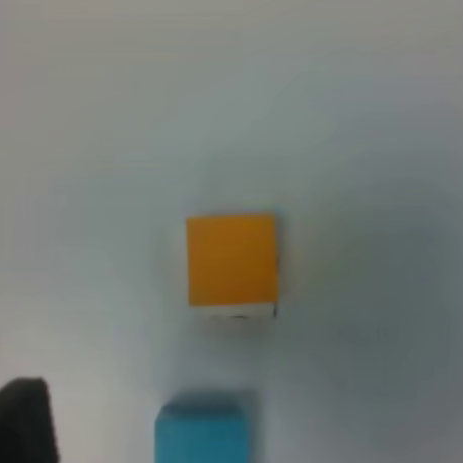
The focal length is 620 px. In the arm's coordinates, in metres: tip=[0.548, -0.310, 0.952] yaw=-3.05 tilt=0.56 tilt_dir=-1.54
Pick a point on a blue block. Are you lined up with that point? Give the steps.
Blue block: at (202, 447)
Spot straight below the gripper: (222, 364)
Gap right in the picture ≈ -0.009 m
Gap up in the picture ≈ -0.034 m
Picture right, in the arm's axes = (cos(yaw), sin(yaw)) = (cos(-3.05), sin(-3.05)) = (-0.996, -0.091)
Picture up, in the arm's axes = (-sin(yaw), cos(yaw)) = (0.091, -0.996)
Move = gap right * picture right + gap up * picture up = -0.009 * (-0.996, -0.091) + (-0.034) * (0.091, -0.996) = (0.006, 0.035) m
Target = tip + move = (0.548, -0.310) + (0.006, 0.035) = (0.554, -0.275) m
Distance to move = sqrt(0.006^2 + 0.035^2) = 0.036 m
Lined up (within 0.02 m)? 0.036 >= 0.02, so no
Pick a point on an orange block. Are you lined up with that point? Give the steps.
Orange block: at (230, 260)
Spot straight below the gripper: (222, 364)
Gap right in the picture ≈ 0.002 m
Gap up in the picture ≈ 0.047 m
Picture right, in the arm's axes = (cos(yaw), sin(yaw)) = (cos(-3.05), sin(-3.05)) = (-0.996, -0.091)
Picture up, in the arm's axes = (-sin(yaw), cos(yaw)) = (0.091, -0.996)
Move = gap right * picture right + gap up * picture up = 0.002 * (-0.996, -0.091) + 0.047 * (0.091, -0.996) = (0.002, -0.047) m
Target = tip + move = (0.548, -0.310) + (0.002, -0.047) = (0.550, -0.357) m
Distance to move = sqrt(0.002^2 + (-0.047)^2) = 0.047 m
Lined up (within 0.02 m)? 0.047 >= 0.02, so no
